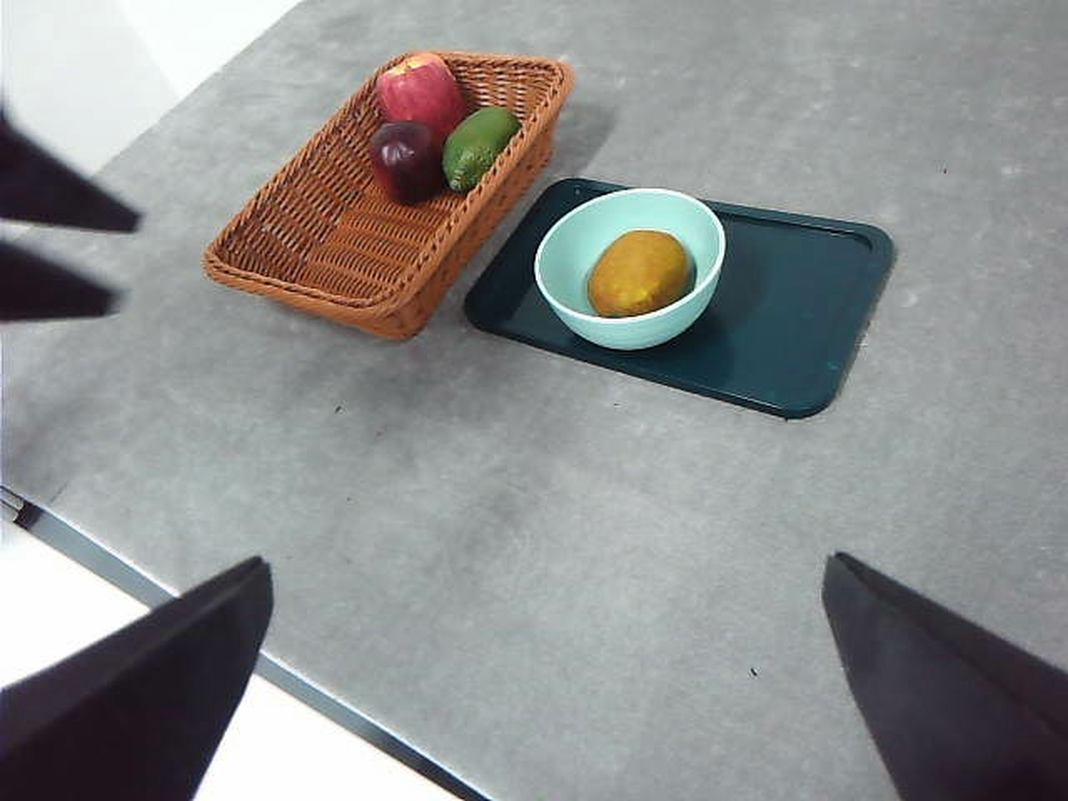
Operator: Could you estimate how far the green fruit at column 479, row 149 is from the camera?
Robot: 0.579 metres
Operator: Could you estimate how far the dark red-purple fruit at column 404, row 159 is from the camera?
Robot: 0.591 metres
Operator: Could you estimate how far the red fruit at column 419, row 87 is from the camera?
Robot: 0.618 metres
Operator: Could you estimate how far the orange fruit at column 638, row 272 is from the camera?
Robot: 0.478 metres
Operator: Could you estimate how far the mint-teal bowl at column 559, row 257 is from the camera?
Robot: 0.506 metres
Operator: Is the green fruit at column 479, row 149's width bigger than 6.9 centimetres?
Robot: No
